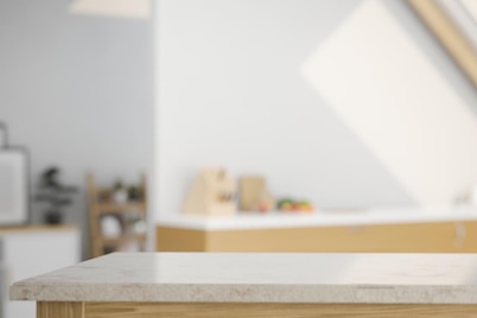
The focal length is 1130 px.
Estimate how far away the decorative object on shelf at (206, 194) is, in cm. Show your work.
Edges: (183, 206), (236, 206)
True span ≈ 25.3 cm
Apparent span = 236 - 183 = 53 px
Depth = focal length · true span / apparent span = 1130 · 25.3 / 53 = 539.4 cm
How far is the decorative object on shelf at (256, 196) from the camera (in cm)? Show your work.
Edges: (256, 175), (256, 211)
True span ≈ 18.2 cm
Apparent span = 211 - 175 = 36 px
Depth = focal length · true span / apparent span = 1130 · 18.2 / 36 = 571.3 cm
